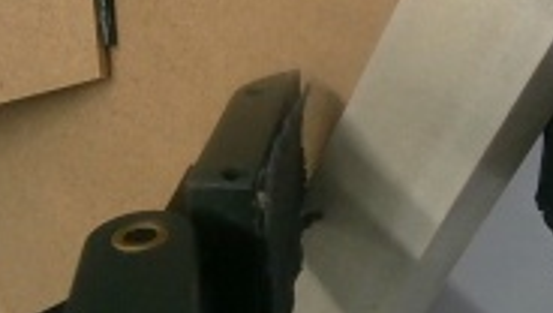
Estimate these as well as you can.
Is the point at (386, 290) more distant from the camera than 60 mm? yep
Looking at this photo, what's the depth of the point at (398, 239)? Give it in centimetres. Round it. 9 cm
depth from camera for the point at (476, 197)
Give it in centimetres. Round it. 9 cm
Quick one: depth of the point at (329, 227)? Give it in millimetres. 97 mm
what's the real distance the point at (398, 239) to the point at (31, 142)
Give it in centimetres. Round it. 14 cm
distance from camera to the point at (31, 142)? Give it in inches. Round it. 8 in
